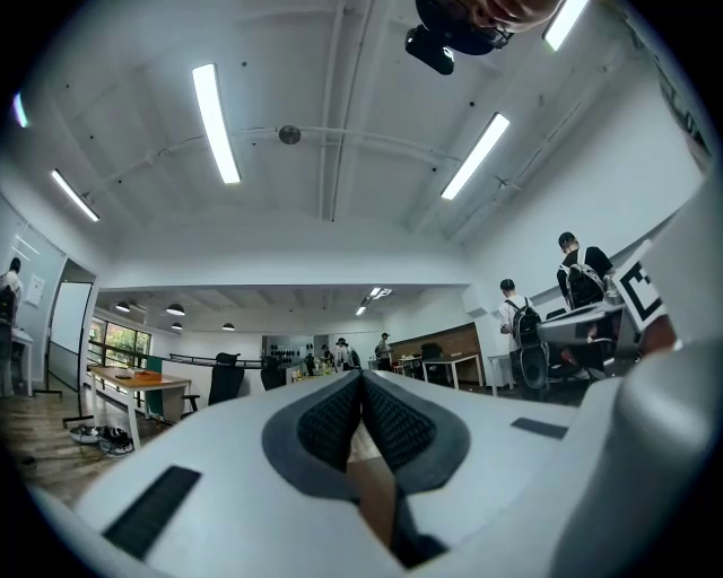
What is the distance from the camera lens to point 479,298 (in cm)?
290.6

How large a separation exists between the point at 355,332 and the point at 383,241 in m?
3.608

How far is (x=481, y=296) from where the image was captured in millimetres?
2929

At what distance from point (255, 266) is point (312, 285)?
0.939 metres

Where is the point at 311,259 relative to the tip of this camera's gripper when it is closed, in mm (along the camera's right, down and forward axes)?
(-775, -516, 2506)

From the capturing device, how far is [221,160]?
3.759 ft

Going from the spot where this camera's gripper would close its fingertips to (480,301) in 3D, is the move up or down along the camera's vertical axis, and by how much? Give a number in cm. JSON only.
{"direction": "down", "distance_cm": 21.2}

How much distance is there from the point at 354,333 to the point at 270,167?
505.3 centimetres

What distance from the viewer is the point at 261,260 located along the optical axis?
243.7cm

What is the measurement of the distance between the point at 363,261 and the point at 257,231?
1893mm

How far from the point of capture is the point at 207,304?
198.13 inches

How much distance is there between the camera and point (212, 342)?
473.6 centimetres

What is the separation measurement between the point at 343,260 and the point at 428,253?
165.6 cm

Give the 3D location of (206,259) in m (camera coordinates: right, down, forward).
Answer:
(-2.538, -0.484, 2.237)

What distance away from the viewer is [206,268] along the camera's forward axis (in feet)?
7.186

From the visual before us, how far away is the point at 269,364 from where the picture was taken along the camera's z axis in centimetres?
160.8

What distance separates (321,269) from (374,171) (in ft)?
5.539

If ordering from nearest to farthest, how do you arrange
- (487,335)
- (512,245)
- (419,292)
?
(512,245), (487,335), (419,292)

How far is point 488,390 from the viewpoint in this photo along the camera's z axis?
2583mm

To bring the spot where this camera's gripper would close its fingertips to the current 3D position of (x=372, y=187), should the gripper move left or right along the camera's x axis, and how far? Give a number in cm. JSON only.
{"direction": "right", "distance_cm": 19.1}

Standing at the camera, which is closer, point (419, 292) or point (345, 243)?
point (345, 243)

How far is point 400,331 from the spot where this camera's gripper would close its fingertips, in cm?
617.9

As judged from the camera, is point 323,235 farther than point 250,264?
Yes

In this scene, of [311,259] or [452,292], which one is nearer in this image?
[311,259]

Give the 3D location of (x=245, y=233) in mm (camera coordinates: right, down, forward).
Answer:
(-1951, -947, 2530)

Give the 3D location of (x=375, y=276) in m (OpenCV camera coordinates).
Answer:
(0.255, -0.198, 2.734)

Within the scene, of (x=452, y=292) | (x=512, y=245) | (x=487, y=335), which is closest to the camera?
(x=512, y=245)
